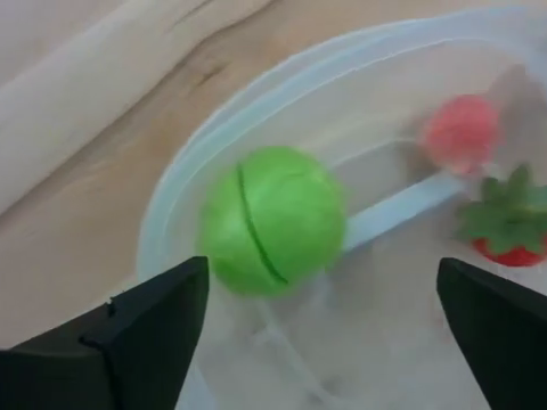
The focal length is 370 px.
**Question:** What lateral offset separates the green leafy cap at 515,222 from the gripper's fingertips? Round it. Spell it out.
**Answer:** Seven centimetres right

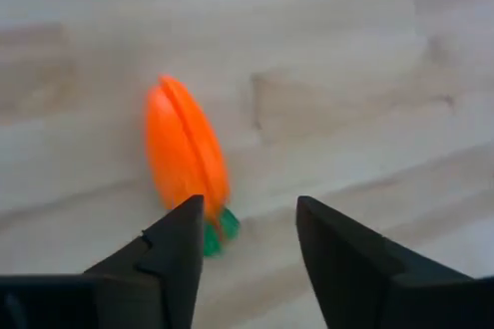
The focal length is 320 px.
**Question:** What lateral offset separates the orange carrot from the gripper's fingertips? Round it. Spell it out.
**Answer:** Three centimetres left

